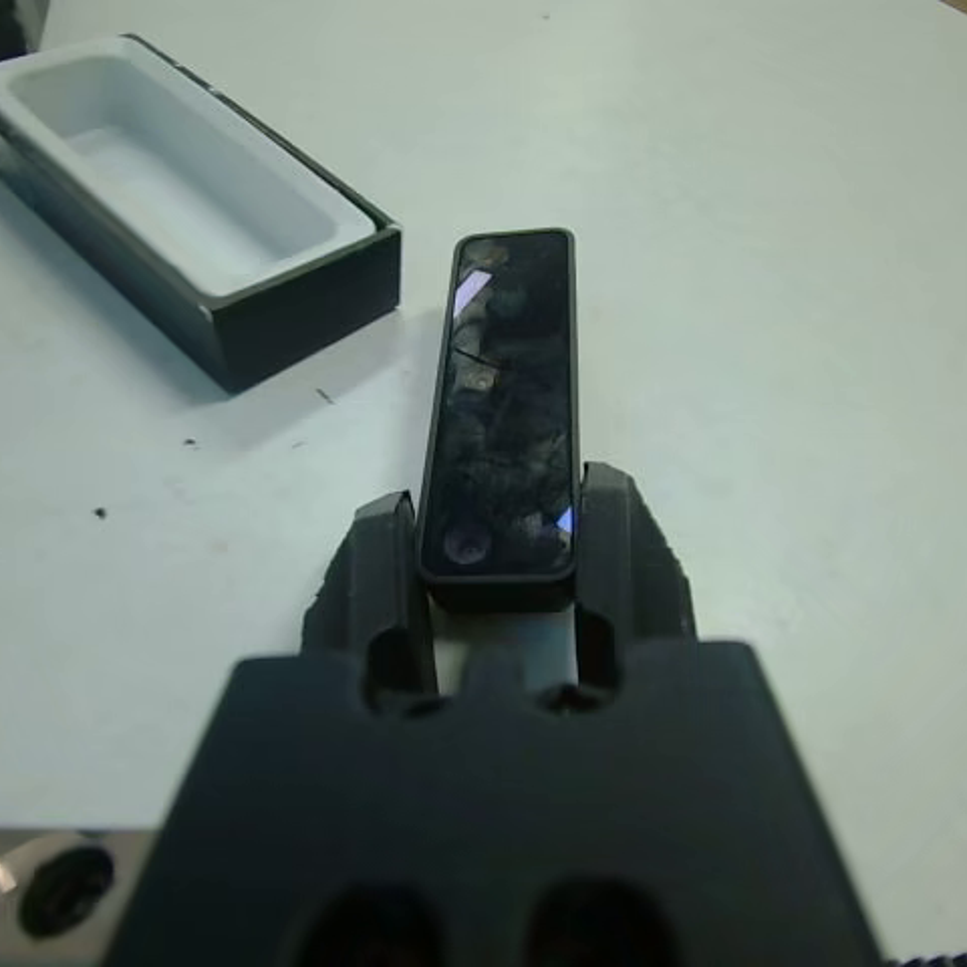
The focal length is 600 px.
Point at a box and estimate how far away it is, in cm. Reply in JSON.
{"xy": [174, 192], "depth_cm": 14.8}
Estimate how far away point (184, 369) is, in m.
0.124
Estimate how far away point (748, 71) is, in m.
0.264
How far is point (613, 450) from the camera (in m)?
0.134
